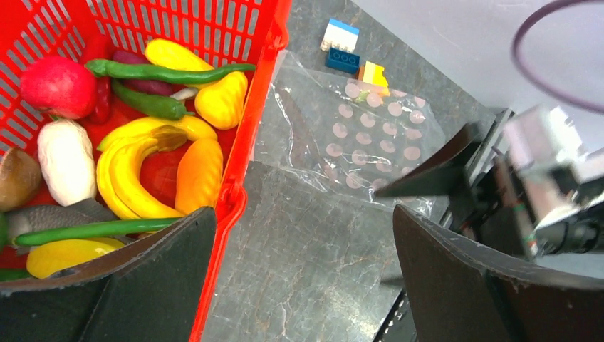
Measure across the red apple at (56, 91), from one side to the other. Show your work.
Real size ≈ 7.0 cm
Edges: (50, 113), (68, 58)
Size in the image = √((68 - 50)² + (113 - 58)²) = 58 px
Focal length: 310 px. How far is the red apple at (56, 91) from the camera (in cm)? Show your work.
Distance = focal length × real size / size in the image = 310 × 7.0 / 58 = 37.4 cm
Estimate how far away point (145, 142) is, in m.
0.404
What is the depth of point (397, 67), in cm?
65.3
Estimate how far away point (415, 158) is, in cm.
49.1
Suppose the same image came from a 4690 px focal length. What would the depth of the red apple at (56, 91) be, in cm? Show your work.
Distance = focal length × real size / size in the image = 4690 × 7.0 / 58 = 566.0 cm
